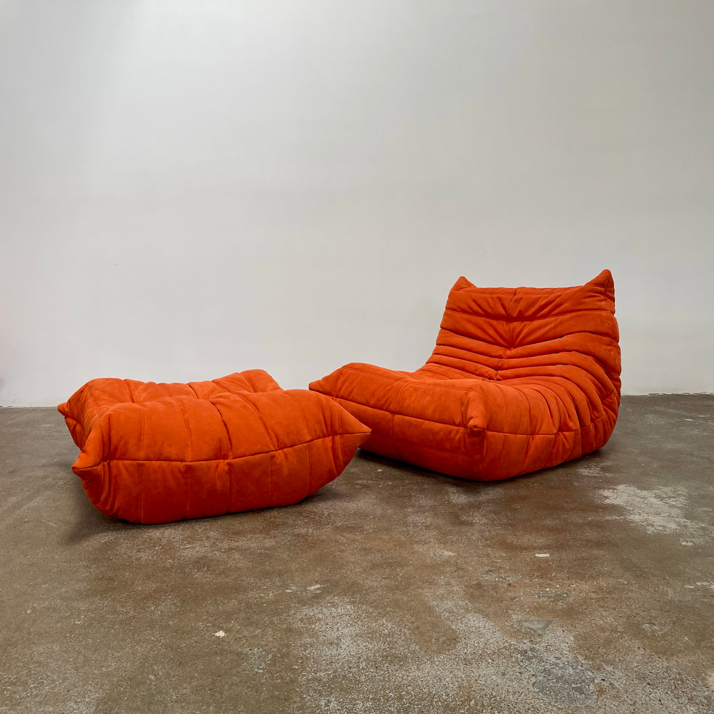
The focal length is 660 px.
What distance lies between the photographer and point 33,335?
3898mm

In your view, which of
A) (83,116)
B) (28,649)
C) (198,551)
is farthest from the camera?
(83,116)

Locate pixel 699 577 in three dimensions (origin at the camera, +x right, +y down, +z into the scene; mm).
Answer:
(770, 496, 1472)

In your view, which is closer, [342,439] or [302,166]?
[342,439]

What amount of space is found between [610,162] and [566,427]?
235cm

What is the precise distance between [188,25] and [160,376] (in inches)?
82.9

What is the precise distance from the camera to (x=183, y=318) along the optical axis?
3955 mm

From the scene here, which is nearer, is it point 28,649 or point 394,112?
point 28,649

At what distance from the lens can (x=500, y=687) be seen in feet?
3.52

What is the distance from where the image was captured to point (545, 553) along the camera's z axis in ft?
5.32

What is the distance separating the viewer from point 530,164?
4.05 metres

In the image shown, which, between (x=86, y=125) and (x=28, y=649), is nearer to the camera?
(x=28, y=649)

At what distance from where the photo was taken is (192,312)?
3955 mm

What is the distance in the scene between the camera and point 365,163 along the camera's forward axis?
402 centimetres

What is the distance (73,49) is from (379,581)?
3.72 meters

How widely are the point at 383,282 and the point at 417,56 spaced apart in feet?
4.59

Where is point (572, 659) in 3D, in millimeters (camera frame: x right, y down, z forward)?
(378, 533, 1152)

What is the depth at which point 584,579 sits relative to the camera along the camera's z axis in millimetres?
1473

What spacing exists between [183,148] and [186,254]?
64 centimetres

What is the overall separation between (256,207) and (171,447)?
8.19 ft

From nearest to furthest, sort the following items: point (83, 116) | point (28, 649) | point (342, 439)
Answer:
point (28, 649) → point (342, 439) → point (83, 116)

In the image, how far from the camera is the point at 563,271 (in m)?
4.07

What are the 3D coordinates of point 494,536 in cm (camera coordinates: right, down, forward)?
(37, 48, 175)
